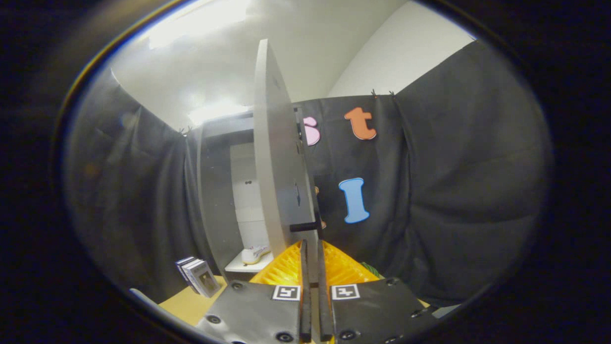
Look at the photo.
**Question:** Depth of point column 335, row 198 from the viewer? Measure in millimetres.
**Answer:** Depth: 996 millimetres.

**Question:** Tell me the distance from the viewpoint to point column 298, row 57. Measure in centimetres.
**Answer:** The depth is 167.7 centimetres.

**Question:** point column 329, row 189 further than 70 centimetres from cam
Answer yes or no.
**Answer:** yes

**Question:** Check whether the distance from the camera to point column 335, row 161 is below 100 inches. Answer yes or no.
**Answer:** yes

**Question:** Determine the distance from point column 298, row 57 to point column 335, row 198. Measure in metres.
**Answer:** Around 2.111 metres, point to point.

